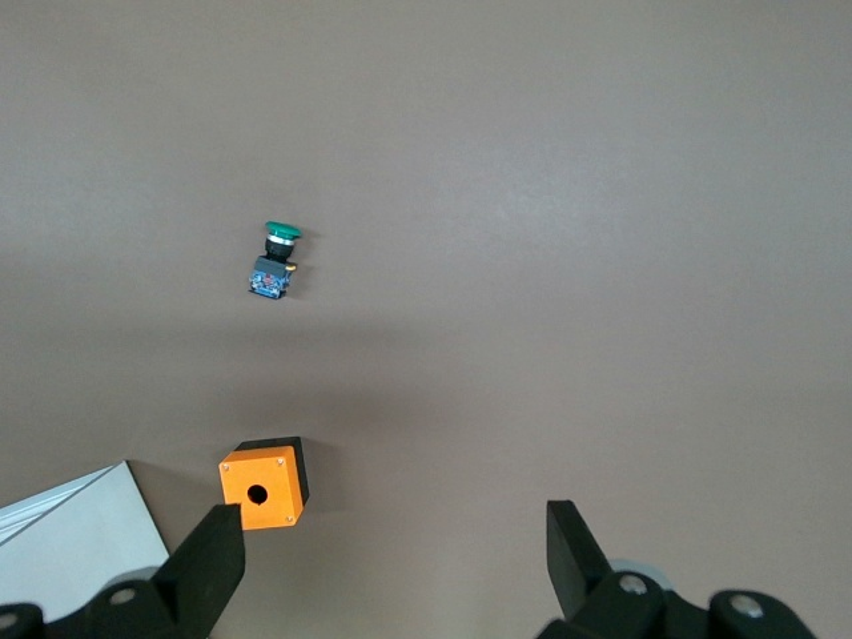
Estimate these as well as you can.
measured fingertip distance to the orange box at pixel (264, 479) = 0.425 m.
camera range to the tiny green-capped push button at pixel (285, 232) = 0.543 m.
TCP lateral offset to the tiny green-capped push button at pixel (285, 232) = Left 0.137 m.
the tiny green-capped push button at pixel (285, 232) vertical displacement from fingertip boresight, wrist camera = Up 0.109 m.
